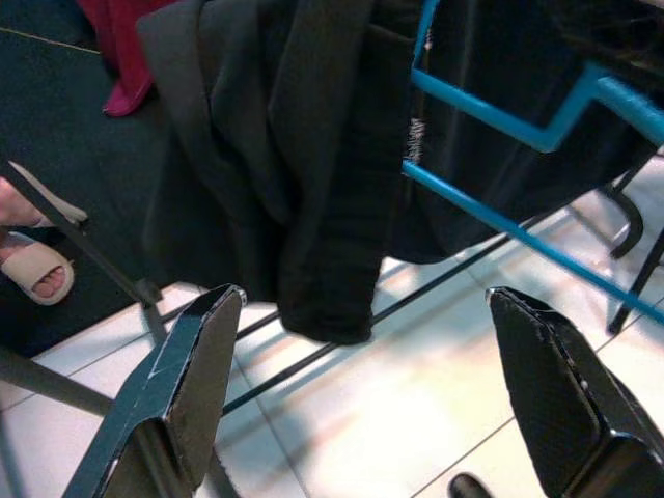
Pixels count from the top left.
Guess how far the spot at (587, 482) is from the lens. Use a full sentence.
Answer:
The depth of the spot at (587, 482) is 7.0 cm.
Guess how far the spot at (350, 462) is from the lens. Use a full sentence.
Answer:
The depth of the spot at (350, 462) is 74.3 cm.
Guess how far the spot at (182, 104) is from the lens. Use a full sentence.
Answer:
The depth of the spot at (182, 104) is 22.5 cm.
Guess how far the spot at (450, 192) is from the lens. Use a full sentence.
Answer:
The depth of the spot at (450, 192) is 23.7 cm.
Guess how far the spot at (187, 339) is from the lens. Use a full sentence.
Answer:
The depth of the spot at (187, 339) is 8.1 cm.
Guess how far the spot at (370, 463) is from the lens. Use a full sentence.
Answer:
The depth of the spot at (370, 463) is 74.2 cm.
